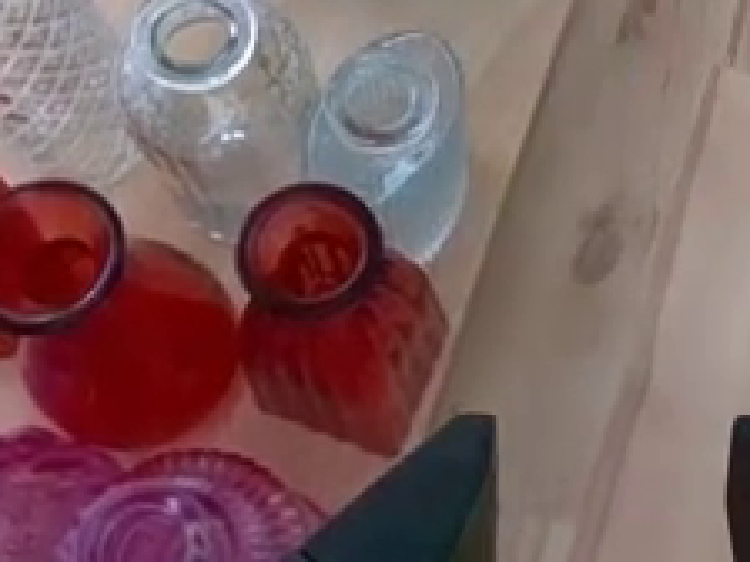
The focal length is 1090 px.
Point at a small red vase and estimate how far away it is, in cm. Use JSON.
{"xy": [115, 306], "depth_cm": 30.3}
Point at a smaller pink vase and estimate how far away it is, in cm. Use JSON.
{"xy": [192, 530], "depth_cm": 24.2}
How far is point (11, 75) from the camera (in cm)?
32.1
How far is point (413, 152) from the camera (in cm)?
32.7
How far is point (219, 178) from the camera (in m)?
0.332
